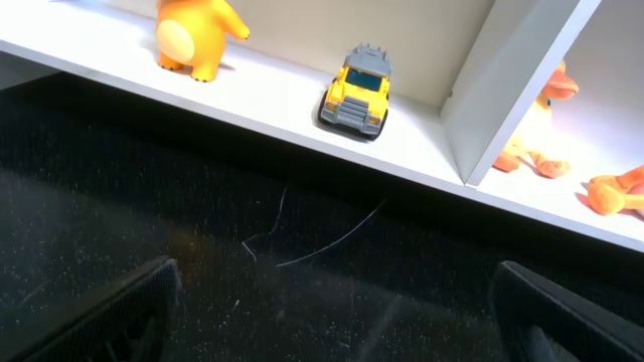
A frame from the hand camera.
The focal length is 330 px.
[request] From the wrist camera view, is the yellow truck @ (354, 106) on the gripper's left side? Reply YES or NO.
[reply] NO
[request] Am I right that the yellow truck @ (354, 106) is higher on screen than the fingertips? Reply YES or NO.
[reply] YES
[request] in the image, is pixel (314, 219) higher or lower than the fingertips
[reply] higher
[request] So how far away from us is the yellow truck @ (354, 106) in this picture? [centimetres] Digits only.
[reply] 29.2
